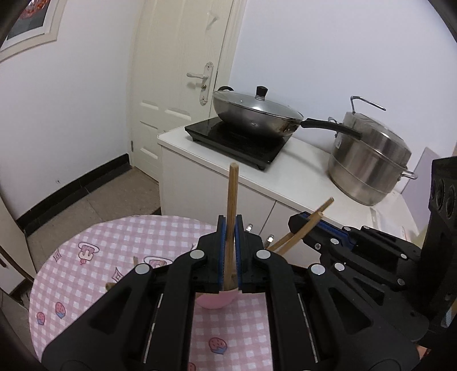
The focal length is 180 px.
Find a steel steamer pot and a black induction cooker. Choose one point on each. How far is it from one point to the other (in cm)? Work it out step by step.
Steel steamer pot: pixel (368, 162), depth ≈ 38.1 cm
Black induction cooker: pixel (236, 142), depth ≈ 49.4 cm
Gap across the image ≈ 37.2 cm
Depth gap = 49.4 − 38.1 = 11.3 cm
Straight-line distance = √(gap across the image² + depth gap²) = √(37.2² + 11.3²) = 38.9 cm
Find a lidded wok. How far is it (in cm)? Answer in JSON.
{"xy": [257, 117], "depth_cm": 46.0}
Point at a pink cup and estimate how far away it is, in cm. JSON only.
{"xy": [216, 299], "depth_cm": 18.3}
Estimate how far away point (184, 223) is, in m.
0.361
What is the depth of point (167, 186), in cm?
59.0
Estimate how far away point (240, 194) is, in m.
0.454
